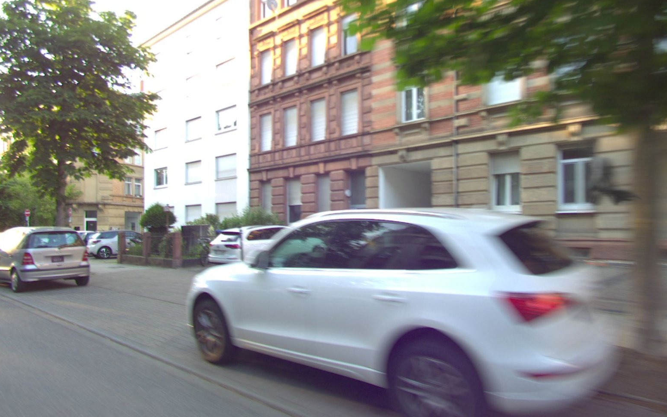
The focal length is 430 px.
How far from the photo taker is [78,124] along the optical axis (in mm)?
16505

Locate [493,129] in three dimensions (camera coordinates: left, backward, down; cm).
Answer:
(-549, -1476, -263)

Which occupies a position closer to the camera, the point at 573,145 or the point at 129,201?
the point at 573,145

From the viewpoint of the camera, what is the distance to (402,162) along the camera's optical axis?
1735 cm

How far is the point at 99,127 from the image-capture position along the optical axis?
15.5 m

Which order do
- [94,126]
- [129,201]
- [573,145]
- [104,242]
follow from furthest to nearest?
[129,201], [104,242], [94,126], [573,145]

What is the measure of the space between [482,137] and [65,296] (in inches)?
520

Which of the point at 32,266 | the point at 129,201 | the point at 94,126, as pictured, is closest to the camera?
the point at 32,266

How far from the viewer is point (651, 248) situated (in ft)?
13.2

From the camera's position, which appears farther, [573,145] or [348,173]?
[348,173]

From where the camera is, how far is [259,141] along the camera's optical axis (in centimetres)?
2347

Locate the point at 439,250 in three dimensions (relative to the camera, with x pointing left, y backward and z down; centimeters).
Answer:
(-78, -314, 30)

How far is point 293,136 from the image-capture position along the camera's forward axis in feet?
71.6

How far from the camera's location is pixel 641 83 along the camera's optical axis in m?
3.61

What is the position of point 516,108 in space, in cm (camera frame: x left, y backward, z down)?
(-240, -566, -127)

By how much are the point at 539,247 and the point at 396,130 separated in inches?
583

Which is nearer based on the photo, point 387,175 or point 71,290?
point 71,290

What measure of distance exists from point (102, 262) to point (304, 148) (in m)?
11.3

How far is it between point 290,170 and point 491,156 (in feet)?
32.9

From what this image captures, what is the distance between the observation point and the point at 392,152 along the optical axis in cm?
1761

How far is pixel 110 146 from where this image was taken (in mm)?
16628

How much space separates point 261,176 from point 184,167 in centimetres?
815

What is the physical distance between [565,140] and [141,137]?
14.4 meters
